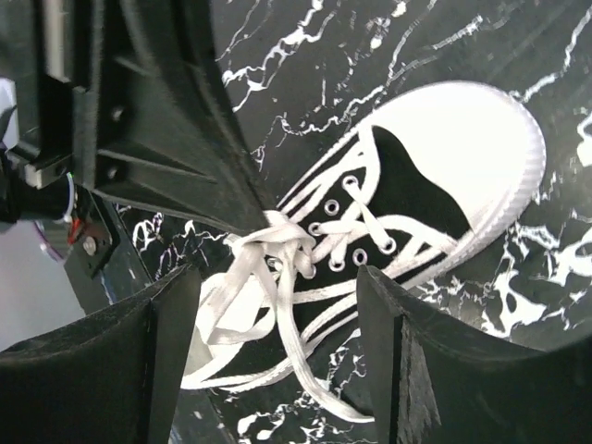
1. At what distance from the camera does the spot at pixel (590, 48) appear (centimeters)? Round it. Don't use digits.
nineteen centimetres
2. Checking: how far is the spot at pixel (313, 162) from my camera right now (centimeters)? Round it. Don't use digits.
twenty-seven centimetres
3. which one closer to camera, the spot at pixel (201, 52) or the spot at pixel (564, 53)?
the spot at pixel (201, 52)
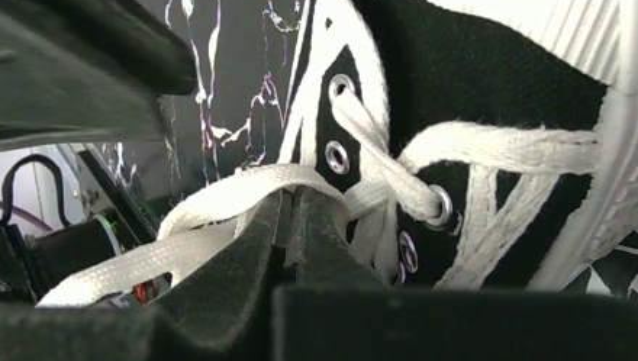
4. At what distance from the camera does the spot at pixel (487, 237) appear (centimeters)? Round it. Don't use digits.
eleven centimetres
5. Checking: how far is the spot at pixel (125, 16) from my camera right now (centimeters)? Round it. Don't use digits.
fourteen centimetres
6. which one closer to camera, the spot at pixel (309, 194) or the spot at pixel (99, 186)?
the spot at pixel (309, 194)
